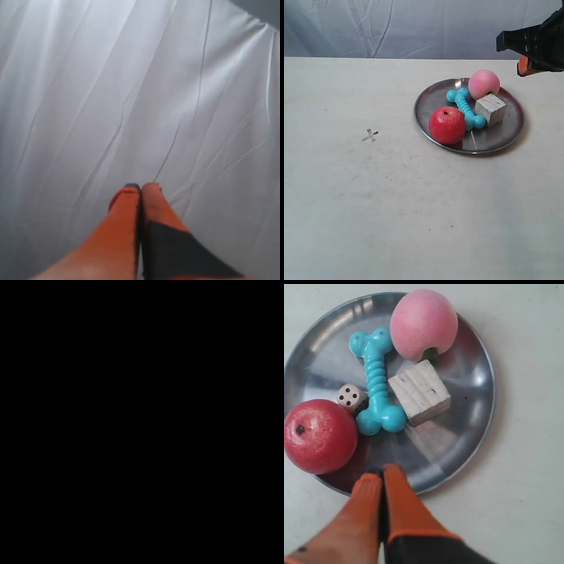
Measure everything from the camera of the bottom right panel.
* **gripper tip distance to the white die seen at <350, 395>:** 22 cm
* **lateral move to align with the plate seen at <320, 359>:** left 8 cm
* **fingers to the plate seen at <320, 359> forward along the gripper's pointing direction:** 29 cm
